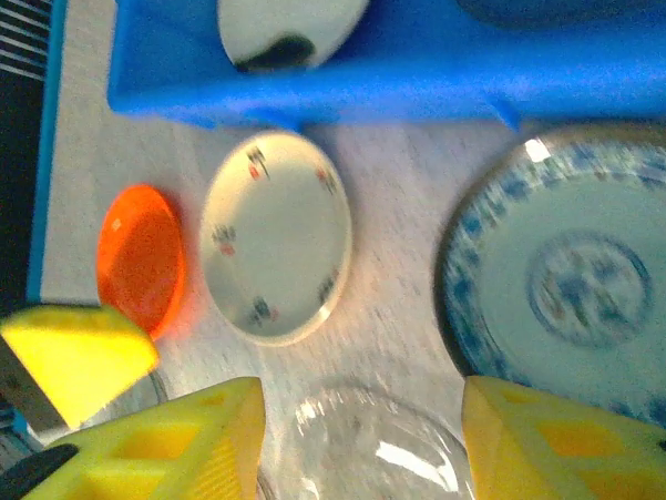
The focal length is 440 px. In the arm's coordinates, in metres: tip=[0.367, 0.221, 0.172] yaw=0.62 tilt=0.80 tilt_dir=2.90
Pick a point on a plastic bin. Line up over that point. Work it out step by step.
Plastic bin: pixel (417, 59)
Going straight down, the gripper lands at: (531, 333)
Error right in the image ≈ -0.013 m
Error up in the image ≈ 0.108 m
Image right, in the arm's axes = (cos(yaw), sin(yaw)) = (cos(0.62), sin(0.62)) = (0.814, 0.581)
Image up, in the arm's axes = (-sin(yaw), cos(yaw)) = (-0.581, 0.814)
Move = error right · image right + error up · image up = -0.013 · (0.814, 0.581) + 0.108 · (-0.581, 0.814) = (-0.073, 0.080) m
Target = tip + move = (0.367, 0.221) + (-0.073, 0.080) = (0.294, 0.301) m
Length of the move = √((-0.073)² + 0.080²) = 0.108 m
Lined up to begin with (within 0.02 m)? 0.108 ≥ 0.02, so no
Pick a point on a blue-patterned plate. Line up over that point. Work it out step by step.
Blue-patterned plate: pixel (572, 281)
Going straight down, the gripper lands at: (531, 333)
Error right in the image ≈ 0.021 m
Error up in the image ≈ 0.026 m
Image right, in the arm's axes = (cos(yaw), sin(yaw)) = (cos(0.62), sin(0.62)) = (0.814, 0.581)
Image up, in the arm's axes = (-sin(yaw), cos(yaw)) = (-0.581, 0.814)
Move = error right · image right + error up · image up = 0.021 · (0.814, 0.581) + 0.026 · (-0.581, 0.814) = (0.002, 0.033) m
Target = tip + move = (0.367, 0.221) + (0.002, 0.033) = (0.369, 0.254) m
Length of the move = √(0.002² + 0.033²) = 0.033 m
Lined up to begin with (within 0.02 m)? 0.033 ≥ 0.02, so no
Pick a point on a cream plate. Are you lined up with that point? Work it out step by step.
Cream plate: pixel (277, 223)
Going straight down, the gripper lands at: (531, 333)
Error right in the image ≈ -0.179 m
Error up in the image ≈ 0.074 m
Image right, in the arm's axes = (cos(yaw), sin(yaw)) = (cos(0.62), sin(0.62)) = (0.814, 0.581)
Image up, in the arm's axes = (-sin(yaw), cos(yaw)) = (-0.581, 0.814)
Move = error right · image right + error up · image up = -0.179 · (0.814, 0.581) + 0.074 · (-0.581, 0.814) = (-0.189, -0.044) m
Target = tip + move = (0.367, 0.221) + (-0.189, -0.044) = (0.178, 0.177) m
Length of the move = √((-0.189)² + (-0.044)²) = 0.194 m
Lined up (within 0.02 m)? 0.194 ≥ 0.02, so no
